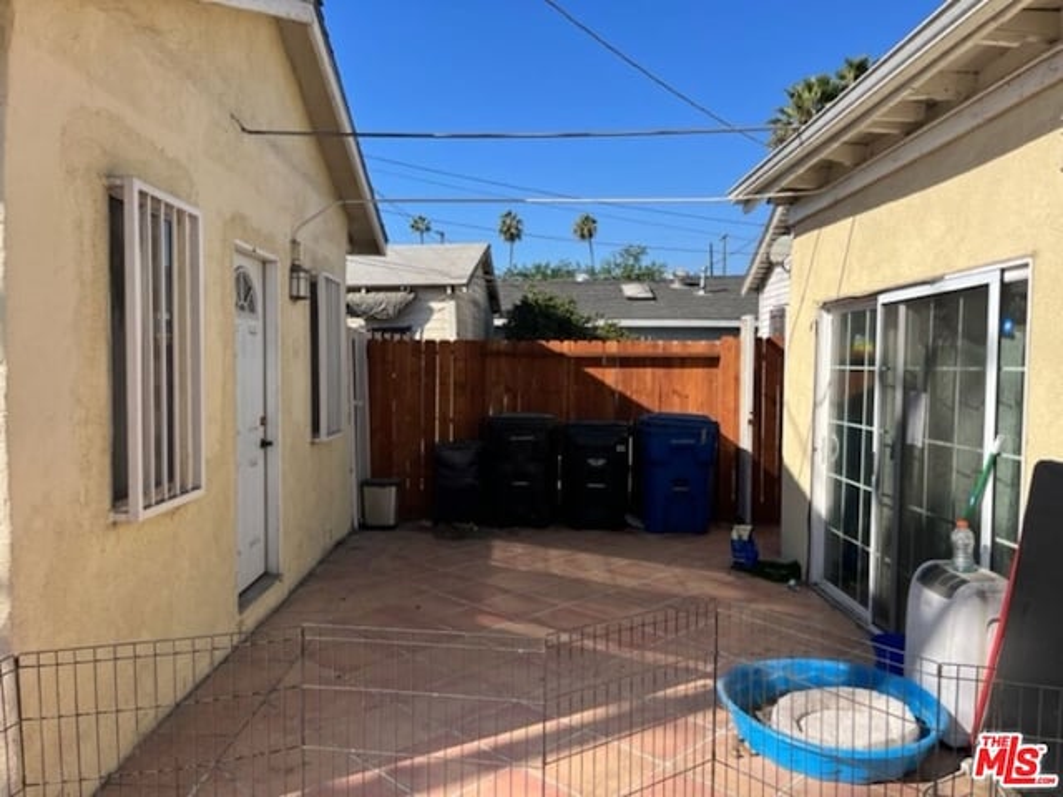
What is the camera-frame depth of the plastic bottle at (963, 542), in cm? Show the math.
Edges: (961, 518), (964, 572)
Actual span parallel to the image plane: about 25.0 cm
Span in the image = sqrt((964 - 961)^2 + (572 - 518)^2) = 54 px
Focal length: about 740 px
Distance = focal length * actual span / span in the image = 740 * 25.0 / 54 = 342.6 cm
